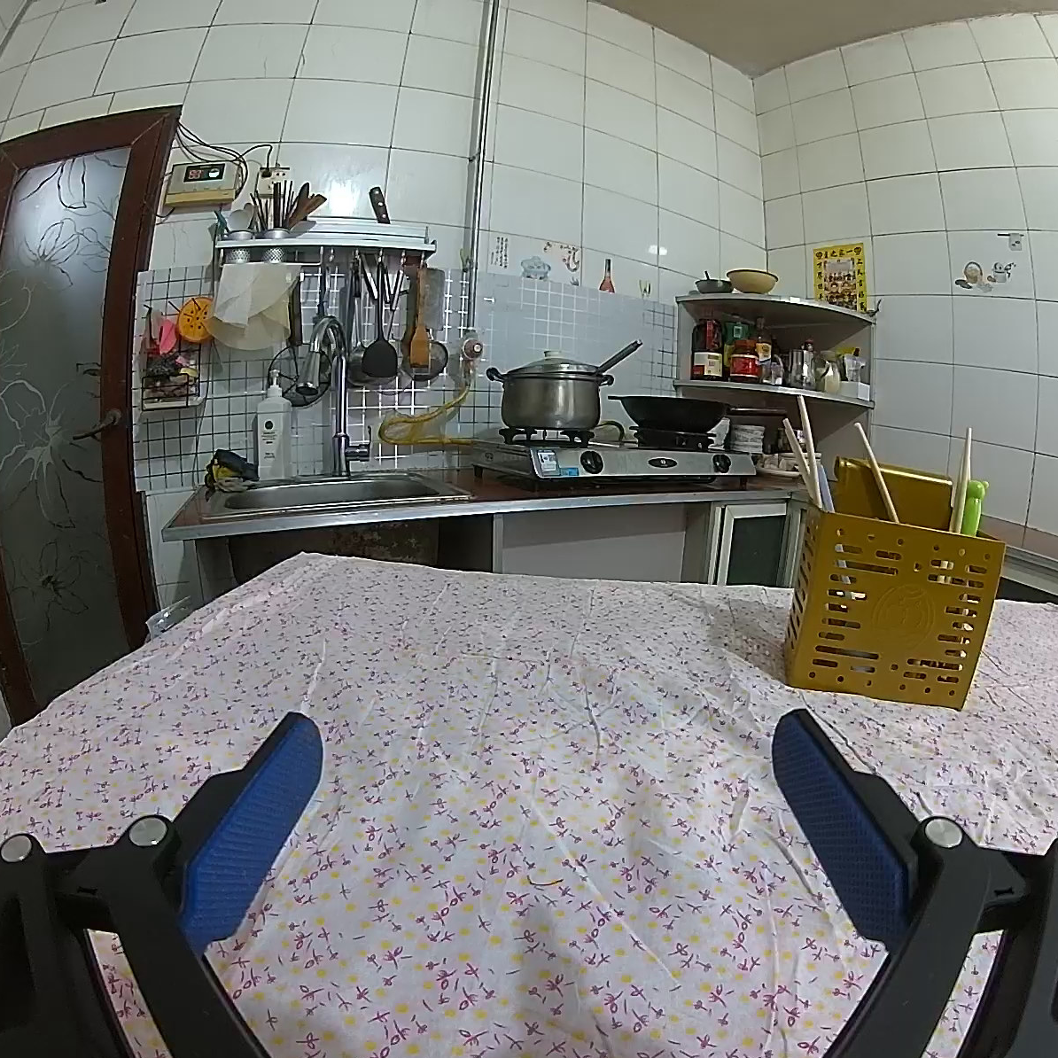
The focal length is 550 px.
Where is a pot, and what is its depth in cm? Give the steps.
Pixel: (546, 393)
Edge pixels: (563, 357), (572, 430)
Size in the image = √((572 − 563)² + (430 − 357)²) = 74 px
Physical size ≈ 17.7 cm
Distance from the camera = focal length × physical size / size in the image = 550 × 17.7 / 74 = 131.6 cm
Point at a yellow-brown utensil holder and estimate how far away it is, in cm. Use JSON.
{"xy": [890, 613], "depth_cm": 32.8}
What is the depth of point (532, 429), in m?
1.278
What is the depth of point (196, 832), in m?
0.065
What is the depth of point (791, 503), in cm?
145.5
